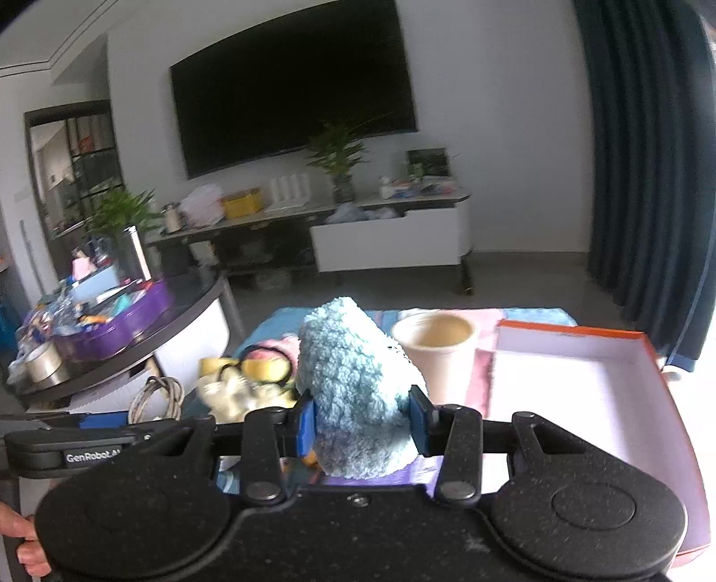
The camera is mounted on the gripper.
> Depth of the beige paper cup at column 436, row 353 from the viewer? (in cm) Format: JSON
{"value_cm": 29.6}
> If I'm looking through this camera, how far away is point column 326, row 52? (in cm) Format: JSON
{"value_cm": 119.4}
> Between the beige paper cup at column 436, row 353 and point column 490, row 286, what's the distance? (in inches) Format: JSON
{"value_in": 48.9}
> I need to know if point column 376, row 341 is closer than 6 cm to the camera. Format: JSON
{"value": false}
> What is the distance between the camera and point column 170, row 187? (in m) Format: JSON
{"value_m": 1.758}
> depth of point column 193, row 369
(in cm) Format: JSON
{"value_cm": 70.8}
